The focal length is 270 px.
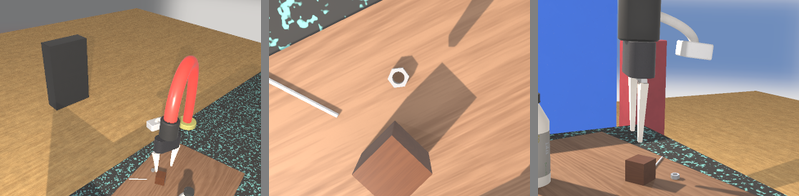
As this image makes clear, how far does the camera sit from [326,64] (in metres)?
0.19

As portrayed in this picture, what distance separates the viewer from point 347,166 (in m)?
0.21

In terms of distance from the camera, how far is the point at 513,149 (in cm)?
19.9

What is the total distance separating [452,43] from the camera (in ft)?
0.61

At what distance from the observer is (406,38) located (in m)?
0.19

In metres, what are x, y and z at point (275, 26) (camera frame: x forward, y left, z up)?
(0.192, 0.086, 0.050)

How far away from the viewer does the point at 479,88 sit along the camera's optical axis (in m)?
0.19

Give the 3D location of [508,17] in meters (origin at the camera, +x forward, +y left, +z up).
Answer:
(0.182, -0.076, 0.056)

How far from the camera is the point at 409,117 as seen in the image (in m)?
0.20

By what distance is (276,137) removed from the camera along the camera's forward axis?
203mm

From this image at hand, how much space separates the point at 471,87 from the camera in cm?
19.2
